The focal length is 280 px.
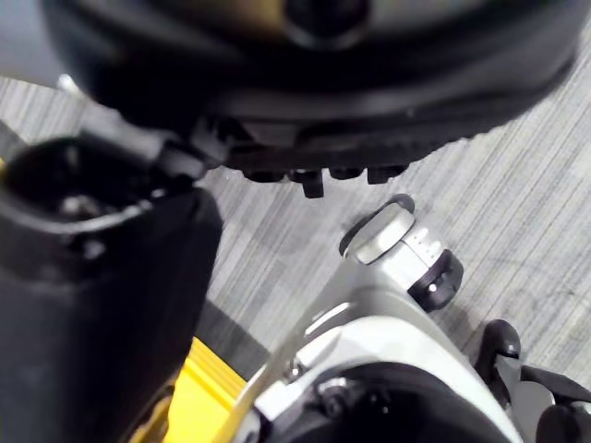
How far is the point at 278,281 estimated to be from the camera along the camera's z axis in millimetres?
703

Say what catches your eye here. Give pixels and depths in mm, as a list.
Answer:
- grey striped floor (518, 185): 561 mm

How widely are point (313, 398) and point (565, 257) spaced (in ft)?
2.287

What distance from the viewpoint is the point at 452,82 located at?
0.155ft

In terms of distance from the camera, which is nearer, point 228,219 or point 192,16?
point 192,16

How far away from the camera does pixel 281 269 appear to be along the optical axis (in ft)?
2.296

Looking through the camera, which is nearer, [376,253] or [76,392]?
[76,392]

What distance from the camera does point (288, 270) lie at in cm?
69.6

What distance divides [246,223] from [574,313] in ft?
2.395

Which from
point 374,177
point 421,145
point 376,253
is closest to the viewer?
point 421,145

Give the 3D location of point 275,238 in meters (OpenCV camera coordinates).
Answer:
(-0.066, 0.030, 0.701)

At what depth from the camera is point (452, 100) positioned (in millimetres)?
50

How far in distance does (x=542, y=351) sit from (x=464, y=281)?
203 mm

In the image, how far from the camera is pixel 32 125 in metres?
0.899

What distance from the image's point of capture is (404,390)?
0.083 meters

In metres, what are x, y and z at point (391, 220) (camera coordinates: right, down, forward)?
(0.100, -0.007, 0.315)

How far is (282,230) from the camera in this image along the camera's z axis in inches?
27.40

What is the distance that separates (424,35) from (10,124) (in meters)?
1.382
